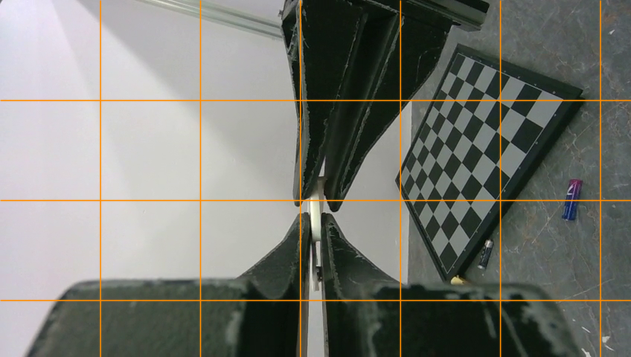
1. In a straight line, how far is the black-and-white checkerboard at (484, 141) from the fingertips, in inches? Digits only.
16.2
